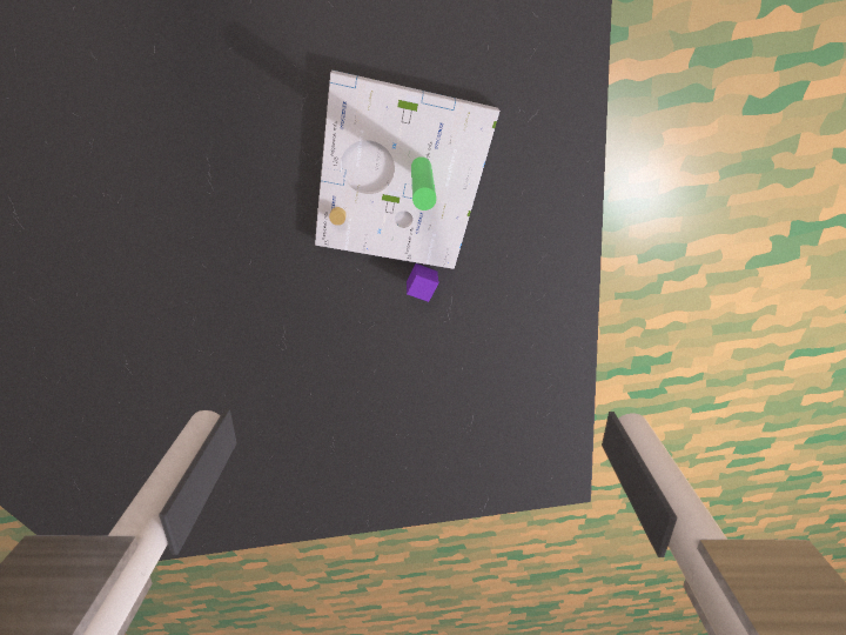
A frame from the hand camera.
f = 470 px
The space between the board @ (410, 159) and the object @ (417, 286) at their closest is 0.2 inches.
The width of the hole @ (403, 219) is 0.6 inches.
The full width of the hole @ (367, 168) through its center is 1.6 inches.
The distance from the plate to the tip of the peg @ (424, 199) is 2.5 inches.
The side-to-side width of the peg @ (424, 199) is 0.6 inches.
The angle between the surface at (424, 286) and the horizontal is 1°.
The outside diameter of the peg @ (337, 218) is 0.5 inches.
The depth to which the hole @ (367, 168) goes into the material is 0.2 inches.
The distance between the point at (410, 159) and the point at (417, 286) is 4.2 inches.
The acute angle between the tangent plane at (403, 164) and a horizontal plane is 0°.
